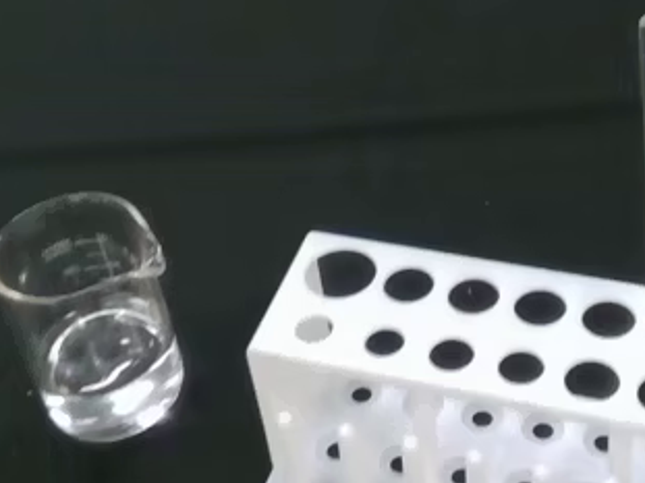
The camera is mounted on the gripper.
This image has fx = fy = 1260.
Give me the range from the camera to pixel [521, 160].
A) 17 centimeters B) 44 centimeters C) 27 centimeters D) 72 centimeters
D
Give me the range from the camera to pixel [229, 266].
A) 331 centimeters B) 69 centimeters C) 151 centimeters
B
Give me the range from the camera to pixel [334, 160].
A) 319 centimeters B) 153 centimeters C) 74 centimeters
C
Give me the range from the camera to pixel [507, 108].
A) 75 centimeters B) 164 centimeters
A
